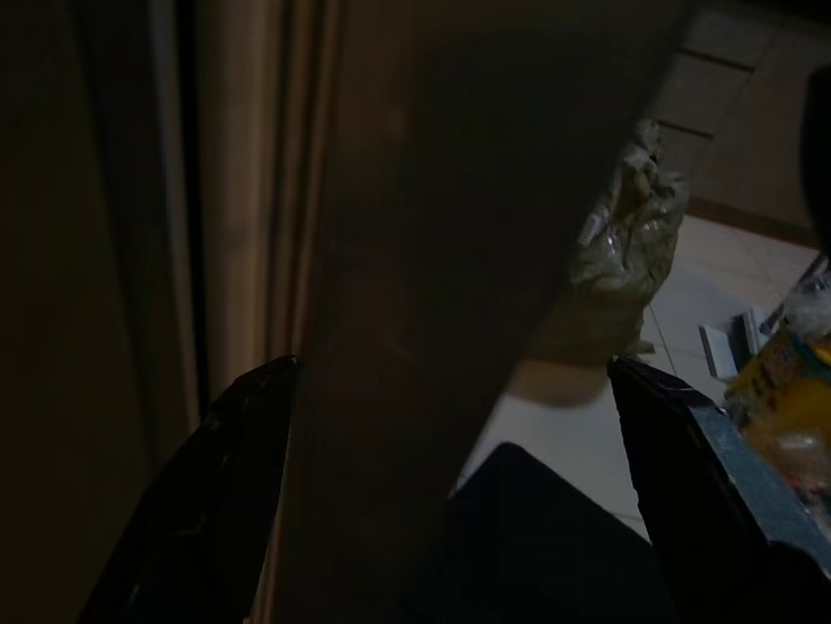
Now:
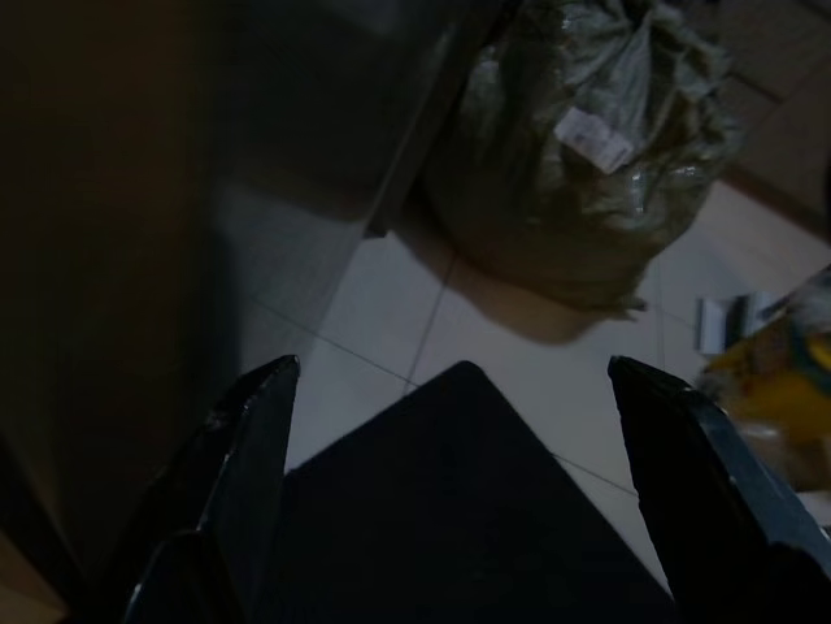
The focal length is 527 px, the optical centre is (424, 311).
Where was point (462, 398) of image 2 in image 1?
[511, 479]
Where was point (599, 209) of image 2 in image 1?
[586, 277]
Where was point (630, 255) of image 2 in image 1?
[626, 309]
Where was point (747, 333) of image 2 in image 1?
[754, 350]
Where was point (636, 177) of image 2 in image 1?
[611, 241]
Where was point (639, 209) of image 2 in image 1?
[621, 268]
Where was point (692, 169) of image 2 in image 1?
[656, 223]
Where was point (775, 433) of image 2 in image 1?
[814, 441]
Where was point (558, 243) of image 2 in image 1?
[559, 314]
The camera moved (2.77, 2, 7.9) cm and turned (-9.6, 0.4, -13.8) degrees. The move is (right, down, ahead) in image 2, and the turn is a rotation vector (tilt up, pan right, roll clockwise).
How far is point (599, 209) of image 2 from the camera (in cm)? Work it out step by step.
Match in image 1: (586, 277)
Lens distortion: small
With the camera's turn undone = (586, 277) rotated by (9.6, -0.4, 13.8) degrees = (599, 228)
Disparity in y = 228 - 209 = 19 px
Pixels from centre = 228 - 311 = -83 px
Depth = (focal length * move down - pixels from centre * move ahead) / disparity = (527 * 2 - (-83) * 7.9) / 19 = (1054 - (-655.7)) / 19 = 1709.7 / 19 = 90.0 cm
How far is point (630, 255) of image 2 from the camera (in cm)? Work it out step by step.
Match in image 1: (626, 309)
Lens distortion: small
With the camera's turn undone = (626, 309) rotated by (9.6, -0.4, 13.8) degrees = (628, 269)
Disparity in y = 269 - 255 = 14 px
Pixels from centre = 269 - 311 = -42 px
Depth = (focal length * move down - pixels from centre * move ahead) / disparity = (527 * 2 - (-42) * 7.9) / 14 = (1054 - (-331.8)) / 14 = 1385.8 / 14 = 99.0 cm
